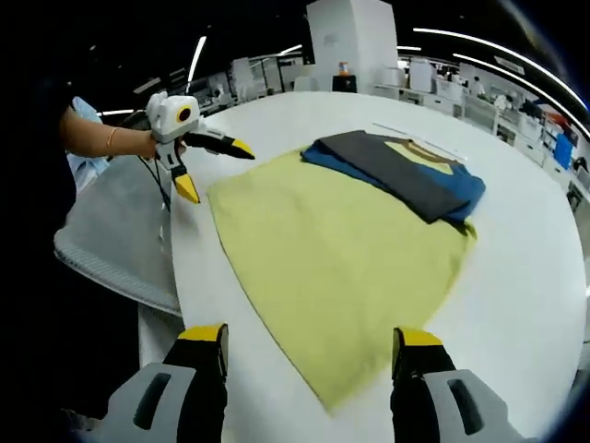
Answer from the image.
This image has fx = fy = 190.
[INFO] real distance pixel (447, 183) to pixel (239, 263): 0.321 m
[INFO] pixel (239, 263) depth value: 0.199 m
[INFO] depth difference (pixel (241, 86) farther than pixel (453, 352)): 3.888 m
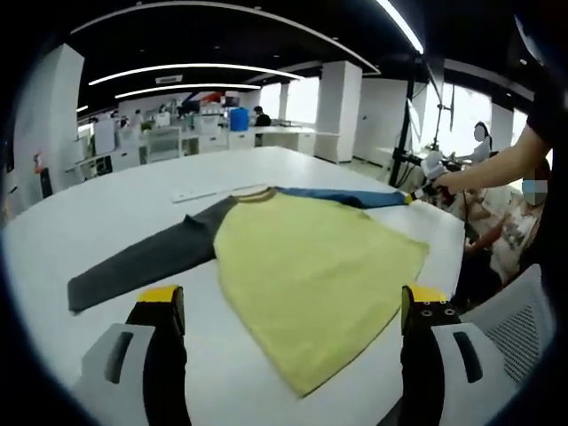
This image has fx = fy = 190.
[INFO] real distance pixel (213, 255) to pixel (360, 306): 0.232 m
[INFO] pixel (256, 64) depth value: 3.992 m
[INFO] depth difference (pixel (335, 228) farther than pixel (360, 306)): 0.160 m
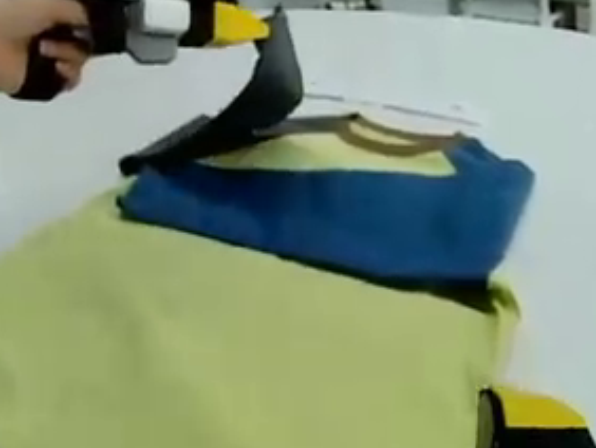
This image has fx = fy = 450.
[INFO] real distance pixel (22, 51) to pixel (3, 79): 0.020 m
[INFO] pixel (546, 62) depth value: 0.608 m
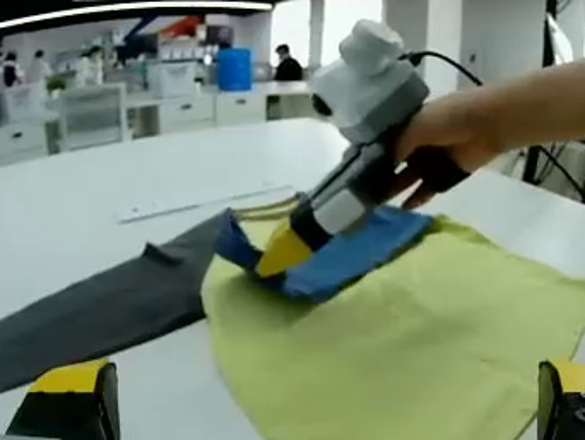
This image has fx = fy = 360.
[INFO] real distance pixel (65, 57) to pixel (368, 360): 6.352 m
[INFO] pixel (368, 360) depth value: 0.254 m
